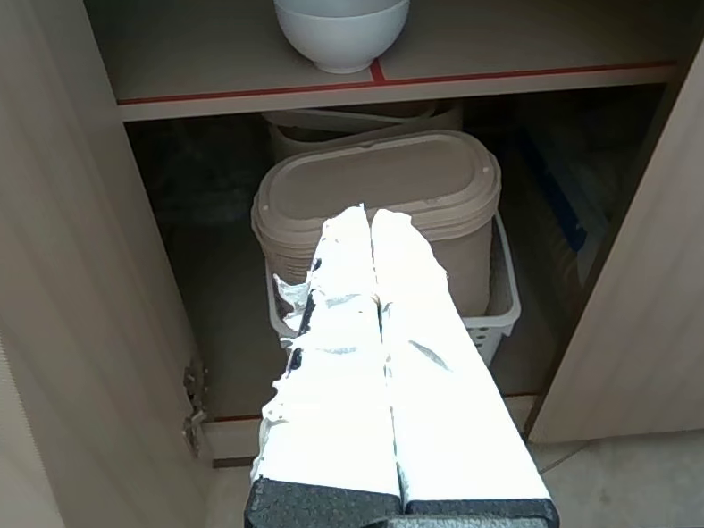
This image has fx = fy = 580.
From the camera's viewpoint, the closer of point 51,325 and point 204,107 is point 51,325.
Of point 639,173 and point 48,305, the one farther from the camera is point 639,173.
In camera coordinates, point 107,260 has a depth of 42 centimetres.
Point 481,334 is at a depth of 62 centimetres.
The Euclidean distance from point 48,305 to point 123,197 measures 15 centimetres.
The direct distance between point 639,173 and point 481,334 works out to 24 centimetres.
